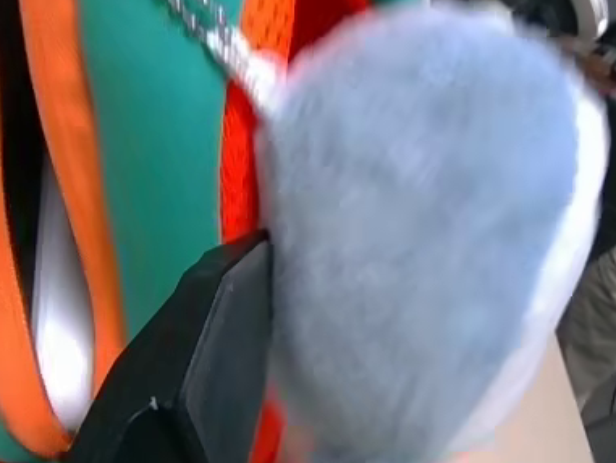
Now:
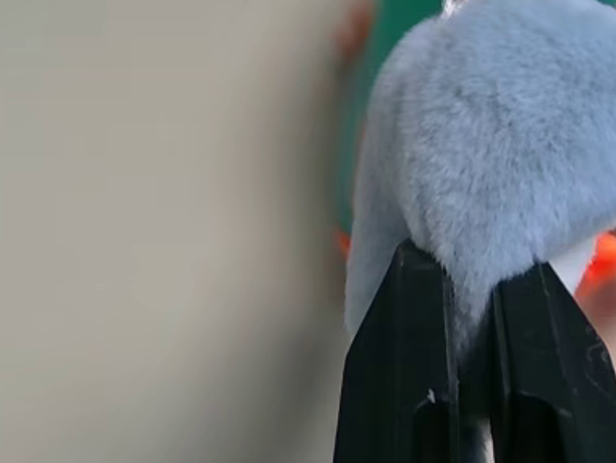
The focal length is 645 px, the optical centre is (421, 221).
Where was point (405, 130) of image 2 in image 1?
moved
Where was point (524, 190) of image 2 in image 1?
moved
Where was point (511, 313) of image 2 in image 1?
on the gripper
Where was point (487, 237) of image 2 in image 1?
moved
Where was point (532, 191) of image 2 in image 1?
moved
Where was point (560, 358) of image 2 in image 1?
on the gripper
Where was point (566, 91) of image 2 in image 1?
moved
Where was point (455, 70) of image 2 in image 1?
moved
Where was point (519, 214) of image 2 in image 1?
moved
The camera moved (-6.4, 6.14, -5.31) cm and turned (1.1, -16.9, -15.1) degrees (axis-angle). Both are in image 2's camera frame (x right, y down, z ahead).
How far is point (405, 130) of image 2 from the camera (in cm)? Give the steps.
In image 1: it moved, so can't triangulate
Depth: about 13.7 cm
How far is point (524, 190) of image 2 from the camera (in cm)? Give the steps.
In image 1: it moved, so can't triangulate
Depth: about 12.4 cm
